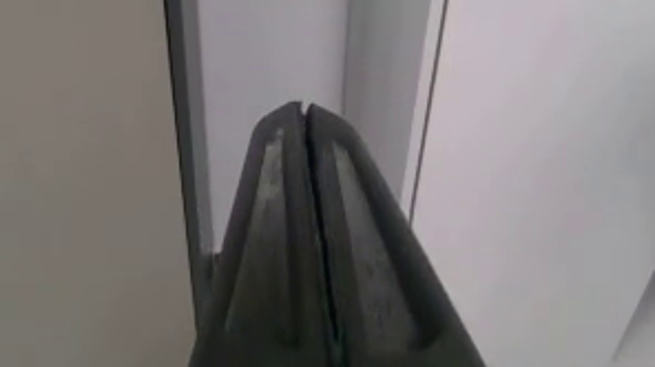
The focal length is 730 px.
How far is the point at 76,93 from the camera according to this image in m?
0.542

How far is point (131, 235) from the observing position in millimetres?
652

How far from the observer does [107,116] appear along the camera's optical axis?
560 millimetres

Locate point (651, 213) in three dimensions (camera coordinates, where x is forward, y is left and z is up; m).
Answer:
(0.748, -0.316, -0.029)

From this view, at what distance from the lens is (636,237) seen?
2.532ft

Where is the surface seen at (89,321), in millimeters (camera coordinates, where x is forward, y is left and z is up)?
(725, 247, -143)

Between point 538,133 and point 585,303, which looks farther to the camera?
point 585,303

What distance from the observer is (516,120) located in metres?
0.639

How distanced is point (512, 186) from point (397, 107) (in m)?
0.133

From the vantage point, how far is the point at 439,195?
685mm

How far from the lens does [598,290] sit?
32.45 inches

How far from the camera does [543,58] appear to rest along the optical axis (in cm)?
60.2

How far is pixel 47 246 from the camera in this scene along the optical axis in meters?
0.645

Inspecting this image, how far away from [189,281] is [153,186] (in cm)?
13.0

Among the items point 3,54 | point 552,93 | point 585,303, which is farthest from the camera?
point 585,303

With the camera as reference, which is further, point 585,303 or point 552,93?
point 585,303

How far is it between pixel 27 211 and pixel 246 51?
14.97 inches

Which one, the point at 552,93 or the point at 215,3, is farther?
the point at 215,3

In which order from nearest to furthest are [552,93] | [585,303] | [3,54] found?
[3,54] < [552,93] < [585,303]

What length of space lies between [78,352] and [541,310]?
0.510 meters

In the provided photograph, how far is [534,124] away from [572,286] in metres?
0.244

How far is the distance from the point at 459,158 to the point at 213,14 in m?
0.369

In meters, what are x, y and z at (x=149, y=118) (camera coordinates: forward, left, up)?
(0.568, 0.145, 0.053)
